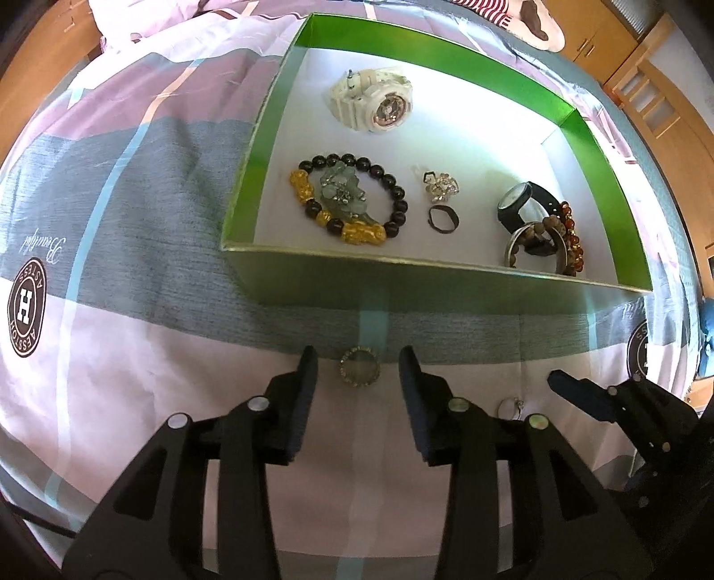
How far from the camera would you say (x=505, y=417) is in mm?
144

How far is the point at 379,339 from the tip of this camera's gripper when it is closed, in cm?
1.9

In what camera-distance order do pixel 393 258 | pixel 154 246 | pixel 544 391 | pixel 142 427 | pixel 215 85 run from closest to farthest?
pixel 393 258, pixel 142 427, pixel 154 246, pixel 544 391, pixel 215 85

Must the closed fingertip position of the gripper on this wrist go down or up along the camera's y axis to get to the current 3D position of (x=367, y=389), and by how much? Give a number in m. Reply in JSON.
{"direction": "down", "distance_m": 0.020}

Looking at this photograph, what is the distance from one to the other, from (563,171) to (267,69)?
0.320 m

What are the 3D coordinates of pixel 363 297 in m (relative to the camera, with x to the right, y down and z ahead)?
(0.003, 0.006, 0.119)

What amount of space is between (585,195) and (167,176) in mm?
356

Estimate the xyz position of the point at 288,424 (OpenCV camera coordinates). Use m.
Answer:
(-0.020, 0.042, 0.073)

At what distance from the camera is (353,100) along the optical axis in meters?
0.159

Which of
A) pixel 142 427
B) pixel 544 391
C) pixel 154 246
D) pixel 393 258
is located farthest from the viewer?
pixel 544 391

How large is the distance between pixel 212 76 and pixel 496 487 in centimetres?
33.3

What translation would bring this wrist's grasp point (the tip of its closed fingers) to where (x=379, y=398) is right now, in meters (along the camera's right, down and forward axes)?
(0.012, 0.025, 0.005)

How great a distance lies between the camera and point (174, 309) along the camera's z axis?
0.126 metres

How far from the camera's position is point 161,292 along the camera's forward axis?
0.127 m

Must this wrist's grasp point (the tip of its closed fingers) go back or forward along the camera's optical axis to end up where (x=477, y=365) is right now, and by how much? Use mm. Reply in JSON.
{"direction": "forward", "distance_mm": 21}

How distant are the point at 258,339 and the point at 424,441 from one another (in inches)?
3.75

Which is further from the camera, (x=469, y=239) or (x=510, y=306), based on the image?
(x=469, y=239)

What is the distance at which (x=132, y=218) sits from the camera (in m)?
0.133

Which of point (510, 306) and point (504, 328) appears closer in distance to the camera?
point (510, 306)

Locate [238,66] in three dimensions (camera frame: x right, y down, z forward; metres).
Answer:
(-0.119, -0.217, 0.190)

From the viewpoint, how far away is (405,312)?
151 millimetres

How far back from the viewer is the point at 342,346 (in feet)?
0.457

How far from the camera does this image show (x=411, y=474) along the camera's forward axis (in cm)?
12.5

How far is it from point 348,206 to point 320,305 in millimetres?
59

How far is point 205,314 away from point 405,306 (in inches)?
4.10

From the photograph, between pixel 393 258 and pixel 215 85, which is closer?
pixel 393 258

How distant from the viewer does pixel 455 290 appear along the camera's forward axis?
0.348 feet
